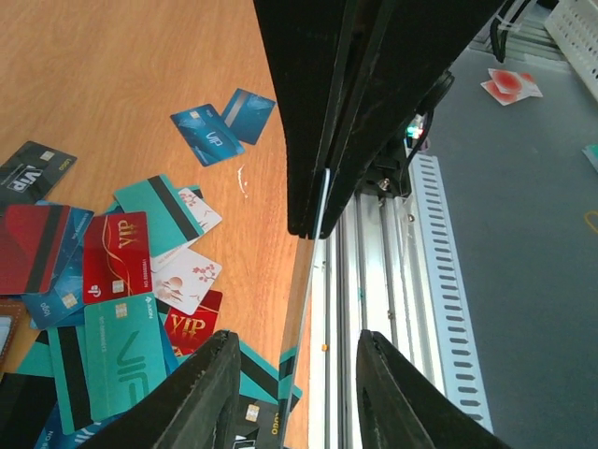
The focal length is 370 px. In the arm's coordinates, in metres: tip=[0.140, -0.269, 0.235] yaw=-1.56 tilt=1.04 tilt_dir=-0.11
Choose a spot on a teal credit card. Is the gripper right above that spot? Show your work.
Teal credit card: at (125, 357)
Where the gripper would land: (240, 421)
Offset right in the image ≈ -0.093 m
Offset up in the image ≈ 0.040 m
Image right, in the arm's axes = (cos(yaw), sin(yaw)) = (cos(-1.56), sin(-1.56)) = (0.011, -1.000)
Image up, in the arm's axes = (-sin(yaw), cos(yaw)) = (1.000, 0.011)
Move = offset right · image right + offset up · image up = -0.093 · (0.011, -1.000) + 0.040 · (1.000, 0.011) = (0.039, 0.093) m
Target = tip + move = (0.140, -0.269) + (0.039, 0.093) = (0.179, -0.176) m
Distance to move = √(0.039² + 0.093²) = 0.101 m
Lined up (within 0.02 m)? 0.101 ≥ 0.02, so no
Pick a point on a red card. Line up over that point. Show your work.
Red card: at (117, 271)
Where the gripper would land: (240, 421)
Offset right in the image ≈ -0.116 m
Offset up in the image ≈ 0.108 m
Image right, in the arm's axes = (cos(yaw), sin(yaw)) = (cos(-1.56), sin(-1.56)) = (0.011, -1.000)
Image up, in the arm's axes = (-sin(yaw), cos(yaw)) = (1.000, 0.011)
Move = offset right · image right + offset up · image up = -0.116 · (0.011, -1.000) + 0.108 · (1.000, 0.011) = (0.107, 0.117) m
Target = tip + move = (0.140, -0.269) + (0.107, 0.117) = (0.247, -0.152) m
Distance to move = √(0.107² + 0.117²) = 0.159 m
Lined up before moving (within 0.02 m)? 0.159 ≥ 0.02, so no
